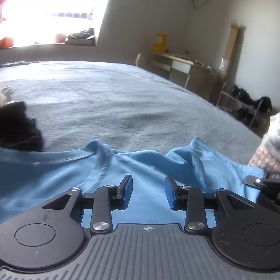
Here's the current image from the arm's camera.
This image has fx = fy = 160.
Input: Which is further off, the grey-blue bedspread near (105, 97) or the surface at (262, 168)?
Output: the grey-blue bedspread near (105, 97)
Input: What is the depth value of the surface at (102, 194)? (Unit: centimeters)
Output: approximately 9.0 centimeters
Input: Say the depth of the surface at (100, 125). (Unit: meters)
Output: approximately 0.312 meters
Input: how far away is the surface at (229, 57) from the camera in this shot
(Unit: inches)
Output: approximately 52.6 inches
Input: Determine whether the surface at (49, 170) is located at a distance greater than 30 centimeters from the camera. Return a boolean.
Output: false
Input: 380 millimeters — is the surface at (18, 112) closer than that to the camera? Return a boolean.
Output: true
